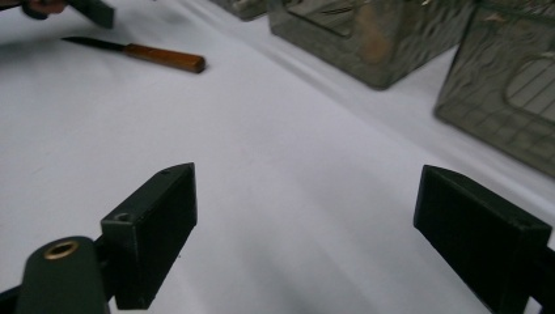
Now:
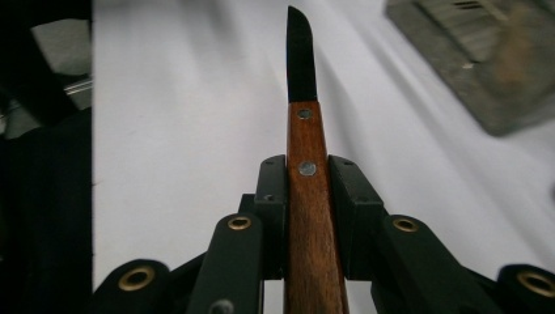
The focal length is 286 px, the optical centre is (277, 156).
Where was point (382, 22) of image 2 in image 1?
[272, 38]
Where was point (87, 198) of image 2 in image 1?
out of view
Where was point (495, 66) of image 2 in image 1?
[358, 33]
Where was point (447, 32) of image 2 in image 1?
[319, 24]
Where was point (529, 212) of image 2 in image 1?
[423, 132]
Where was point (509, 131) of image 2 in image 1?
[389, 84]
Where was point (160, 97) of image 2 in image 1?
[72, 132]
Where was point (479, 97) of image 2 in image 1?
[358, 63]
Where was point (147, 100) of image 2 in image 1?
[57, 138]
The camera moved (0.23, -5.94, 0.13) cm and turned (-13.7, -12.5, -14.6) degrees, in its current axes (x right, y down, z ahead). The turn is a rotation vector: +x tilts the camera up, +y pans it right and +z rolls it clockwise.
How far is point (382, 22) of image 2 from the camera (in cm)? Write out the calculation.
Same point in image 1: (272, 38)
Lens distortion: small
With the camera's turn undone = (272, 38) rotated by (13.7, 12.5, 14.6) degrees = (384, -46)
Shift in y = -46 − 22 = -68 px
Pixels from centre = -46 − 156 = -202 px
Depth = (focal length × move down − pixels from centre × move ahead) ÷ shift = (286 × (-5.94) − (-202) × 0.13) ÷ (-68) = (-1698.84 − (-26.26)) ÷ (-68) = -1672.58 ÷ (-68) = 24.6 cm
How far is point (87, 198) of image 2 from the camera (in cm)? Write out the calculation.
Same point in image 1: out of view, so can't triangulate
Depth ≈ 25.0 cm
